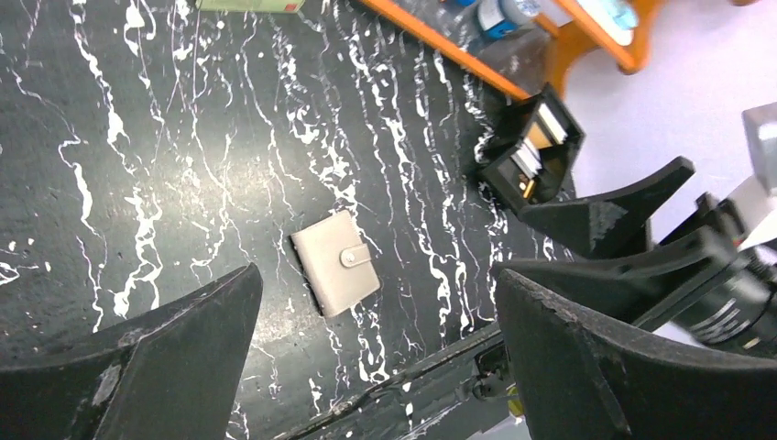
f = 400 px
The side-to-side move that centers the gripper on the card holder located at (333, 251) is 53 mm left.
